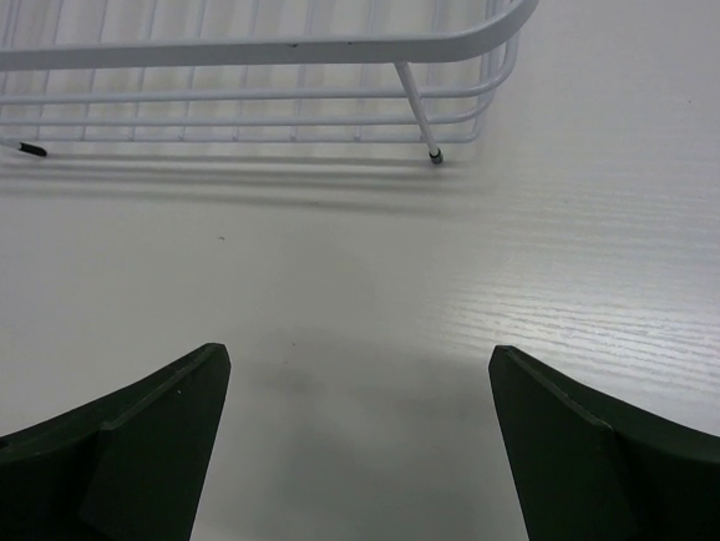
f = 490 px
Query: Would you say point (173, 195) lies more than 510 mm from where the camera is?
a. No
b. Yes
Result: a
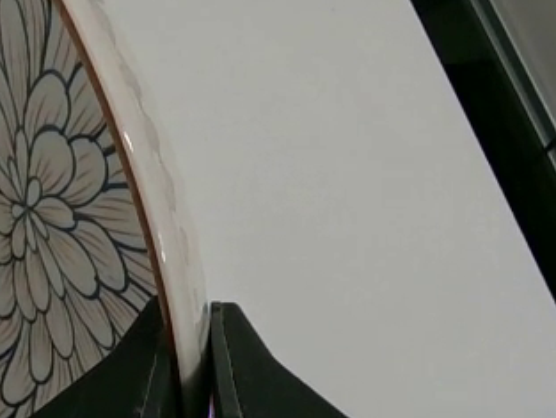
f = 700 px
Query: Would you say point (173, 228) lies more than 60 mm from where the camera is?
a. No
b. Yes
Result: b
